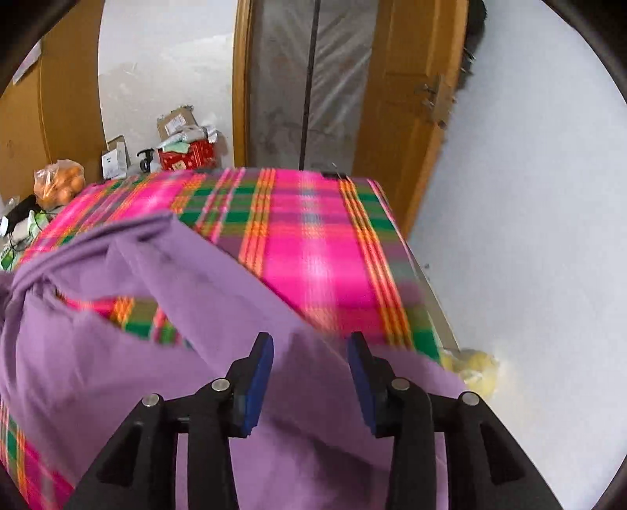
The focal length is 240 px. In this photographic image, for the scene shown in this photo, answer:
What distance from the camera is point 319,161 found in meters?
1.701

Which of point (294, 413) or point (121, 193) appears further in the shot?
point (121, 193)

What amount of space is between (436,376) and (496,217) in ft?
2.599

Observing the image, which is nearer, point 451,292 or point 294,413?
point 294,413

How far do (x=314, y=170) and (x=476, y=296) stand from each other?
1.469m

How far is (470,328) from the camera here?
79.3 centimetres

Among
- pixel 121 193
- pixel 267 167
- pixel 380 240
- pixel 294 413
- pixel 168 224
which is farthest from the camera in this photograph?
pixel 267 167

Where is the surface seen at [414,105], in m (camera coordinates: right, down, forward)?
(0.395, -0.646, 0.679)

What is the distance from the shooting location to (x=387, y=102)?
93.0 centimetres

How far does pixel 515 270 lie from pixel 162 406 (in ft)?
2.890

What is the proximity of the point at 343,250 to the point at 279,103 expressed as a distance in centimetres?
156.1

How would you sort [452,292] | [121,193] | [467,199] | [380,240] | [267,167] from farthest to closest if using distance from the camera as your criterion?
1. [267,167]
2. [452,292]
3. [467,199]
4. [121,193]
5. [380,240]

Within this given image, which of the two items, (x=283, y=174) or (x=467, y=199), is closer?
(x=283, y=174)

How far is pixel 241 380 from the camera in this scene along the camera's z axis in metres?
0.079

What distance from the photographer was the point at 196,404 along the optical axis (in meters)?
0.065

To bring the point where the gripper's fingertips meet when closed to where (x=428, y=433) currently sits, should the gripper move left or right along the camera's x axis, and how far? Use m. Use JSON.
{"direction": "right", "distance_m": 0.032}

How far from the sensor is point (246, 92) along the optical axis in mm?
1075

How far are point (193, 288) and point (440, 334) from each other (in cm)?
108.1

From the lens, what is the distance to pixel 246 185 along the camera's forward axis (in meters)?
0.391

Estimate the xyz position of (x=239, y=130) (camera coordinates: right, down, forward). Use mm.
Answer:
(-422, -867, 1198)

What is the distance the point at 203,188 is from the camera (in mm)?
379

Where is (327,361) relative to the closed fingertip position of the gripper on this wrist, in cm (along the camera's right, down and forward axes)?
(1.1, 2.6, 4.1)

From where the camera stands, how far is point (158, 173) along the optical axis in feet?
1.415

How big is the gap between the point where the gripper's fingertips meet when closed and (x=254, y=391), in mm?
55

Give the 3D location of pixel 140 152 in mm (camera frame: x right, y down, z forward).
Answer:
(-1075, -784, 1090)

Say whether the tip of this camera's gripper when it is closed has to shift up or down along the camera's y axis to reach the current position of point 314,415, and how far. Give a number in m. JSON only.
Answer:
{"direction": "down", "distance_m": 0.059}

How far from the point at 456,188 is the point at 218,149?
132.5 centimetres
